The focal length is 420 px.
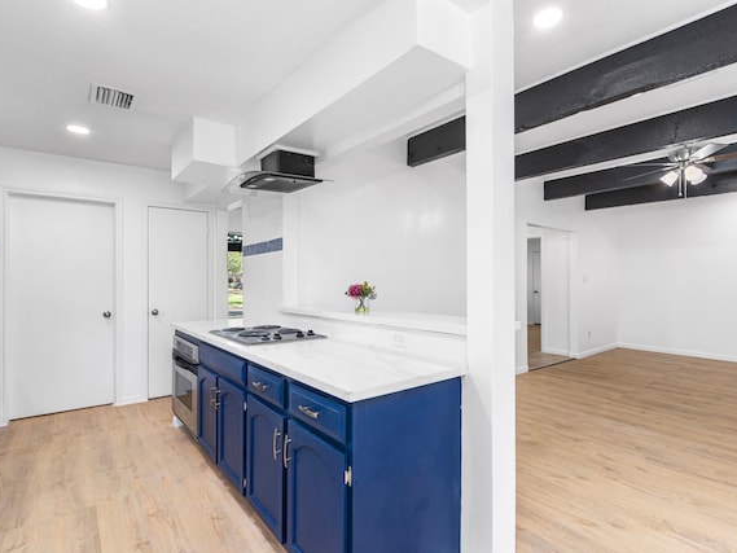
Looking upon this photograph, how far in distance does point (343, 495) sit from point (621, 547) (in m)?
1.51

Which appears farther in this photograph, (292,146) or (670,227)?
(670,227)

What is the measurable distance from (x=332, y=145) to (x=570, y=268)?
17.1 feet

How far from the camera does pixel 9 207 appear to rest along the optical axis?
363cm

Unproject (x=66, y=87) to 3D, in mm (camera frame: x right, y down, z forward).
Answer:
(-1874, -1173, 2520)

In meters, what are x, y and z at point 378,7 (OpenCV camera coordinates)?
(0.04, -1.16, 1.79)

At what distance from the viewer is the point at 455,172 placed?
4711mm

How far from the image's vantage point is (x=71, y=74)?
2.37 m

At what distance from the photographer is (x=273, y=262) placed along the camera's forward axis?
3512mm

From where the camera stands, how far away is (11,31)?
1.95 m

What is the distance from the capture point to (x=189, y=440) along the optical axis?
128 inches

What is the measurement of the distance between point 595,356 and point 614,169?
9.63 ft

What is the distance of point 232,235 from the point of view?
717cm

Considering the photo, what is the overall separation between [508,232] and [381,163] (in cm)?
244

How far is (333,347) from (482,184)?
1.20m

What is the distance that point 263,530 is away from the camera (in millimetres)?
2125

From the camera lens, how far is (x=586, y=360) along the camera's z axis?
21.1 feet

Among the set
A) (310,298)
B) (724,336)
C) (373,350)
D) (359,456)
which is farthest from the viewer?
(724,336)

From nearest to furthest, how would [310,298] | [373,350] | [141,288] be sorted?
[373,350], [310,298], [141,288]

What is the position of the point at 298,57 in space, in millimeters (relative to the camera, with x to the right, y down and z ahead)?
(-383, -1189, 2250)

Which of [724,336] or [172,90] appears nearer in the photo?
[172,90]

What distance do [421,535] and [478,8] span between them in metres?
2.16

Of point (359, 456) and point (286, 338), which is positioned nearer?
point (359, 456)
